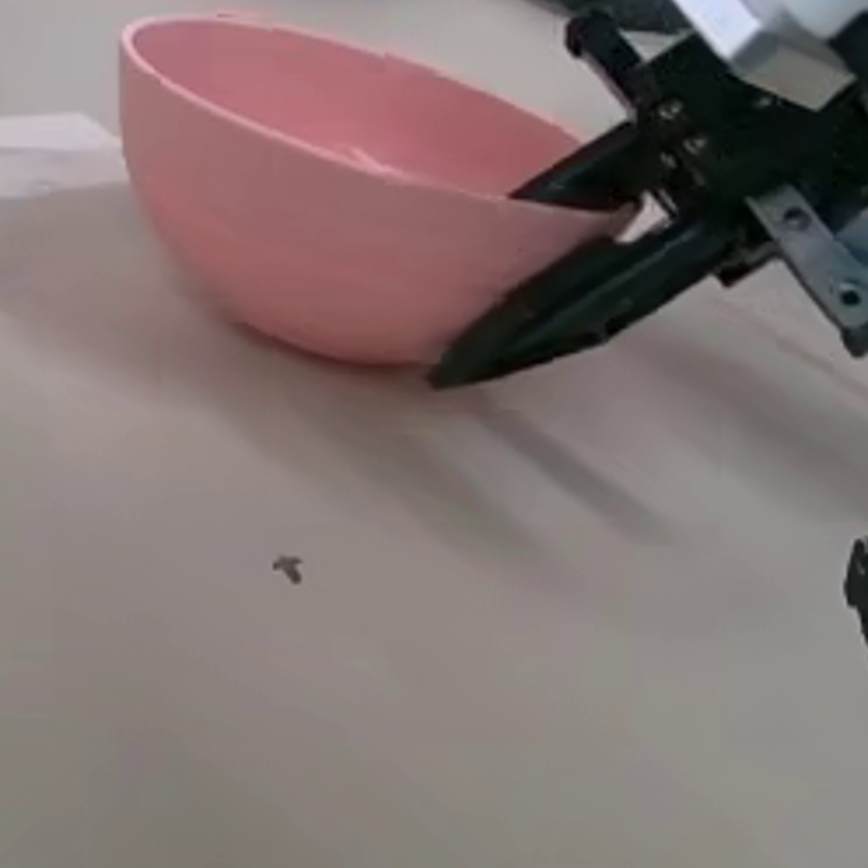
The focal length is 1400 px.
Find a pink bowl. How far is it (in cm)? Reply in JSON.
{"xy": [323, 176], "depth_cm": 31.5}
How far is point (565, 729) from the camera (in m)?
0.249
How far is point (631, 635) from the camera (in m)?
0.278
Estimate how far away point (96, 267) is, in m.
0.379
